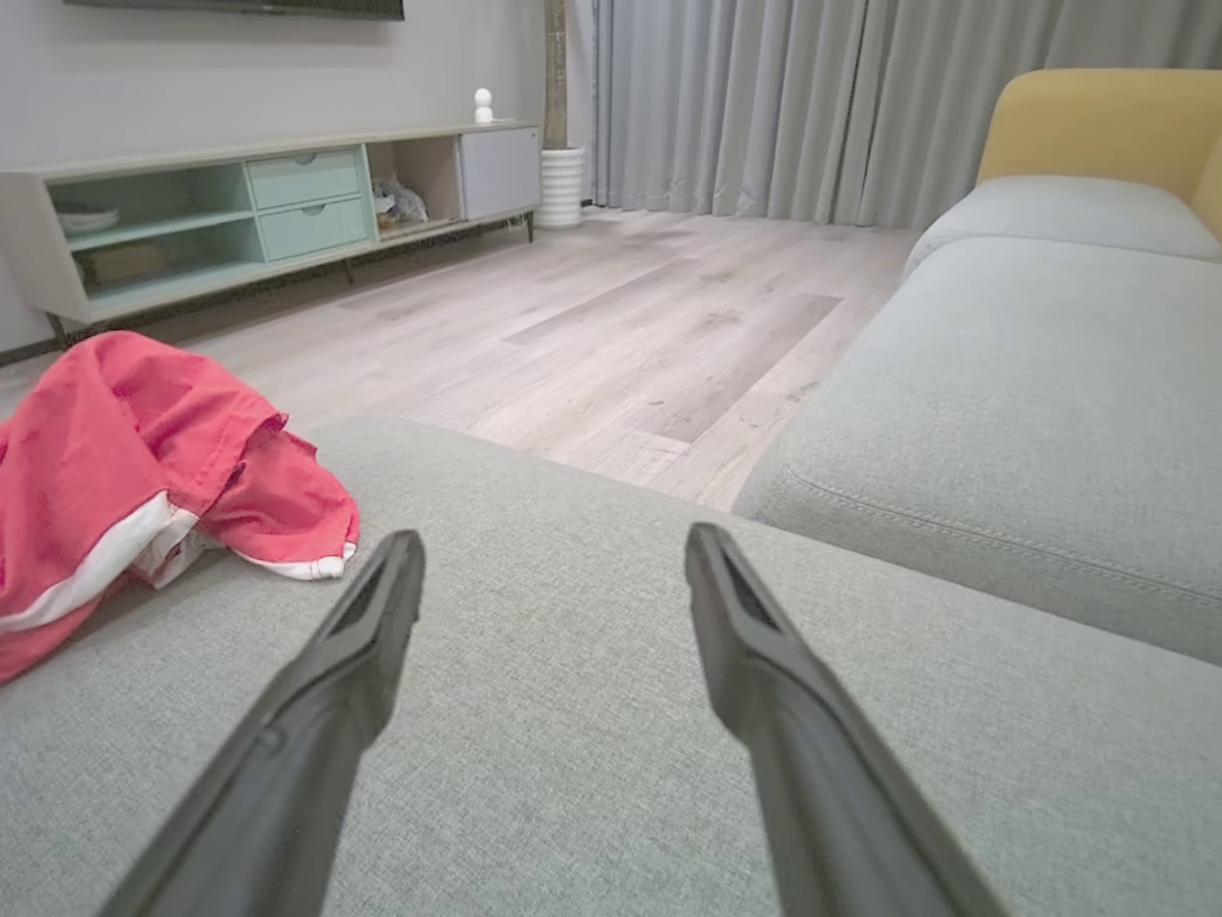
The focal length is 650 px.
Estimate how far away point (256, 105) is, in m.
2.195
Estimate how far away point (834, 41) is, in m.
2.983
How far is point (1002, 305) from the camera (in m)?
0.812
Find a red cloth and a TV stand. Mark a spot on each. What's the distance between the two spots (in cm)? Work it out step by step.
Red cloth: pixel (143, 449), depth ≈ 35.5 cm
TV stand: pixel (243, 213), depth ≈ 196.6 cm
Gap in the image plane ≈ 110.0 cm
Depth gap = 196.6 - 35.5 = 161.1 cm
Total distance = sqrt(gap in the image plane^2 + depth gap^2) = sqrt(110.0^2 + 161.1^2) = 195.1 cm
